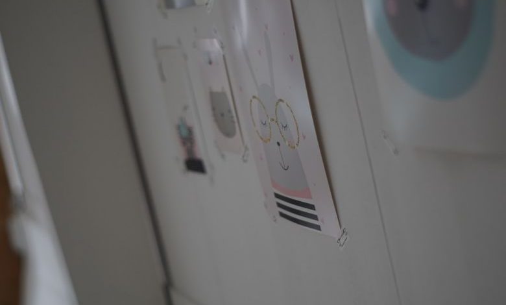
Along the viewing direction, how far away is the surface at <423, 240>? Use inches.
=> 67.9
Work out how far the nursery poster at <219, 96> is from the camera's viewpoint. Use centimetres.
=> 220.5
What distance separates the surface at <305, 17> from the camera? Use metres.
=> 1.837
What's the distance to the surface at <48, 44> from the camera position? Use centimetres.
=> 266.4
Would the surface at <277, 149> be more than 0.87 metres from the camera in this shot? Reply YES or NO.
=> YES
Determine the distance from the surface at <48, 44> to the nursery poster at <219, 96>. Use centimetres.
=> 67.0
